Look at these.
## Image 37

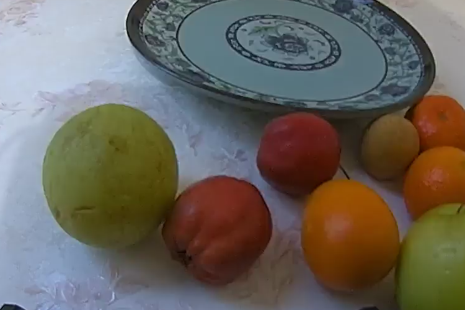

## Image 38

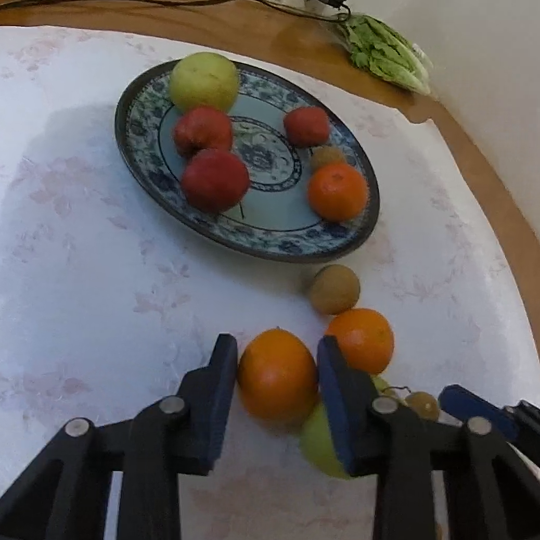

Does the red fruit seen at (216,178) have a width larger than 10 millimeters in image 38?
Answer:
Yes.
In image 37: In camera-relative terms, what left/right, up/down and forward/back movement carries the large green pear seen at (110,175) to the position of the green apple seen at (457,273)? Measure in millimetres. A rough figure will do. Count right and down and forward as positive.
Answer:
[+94, +26, -18]
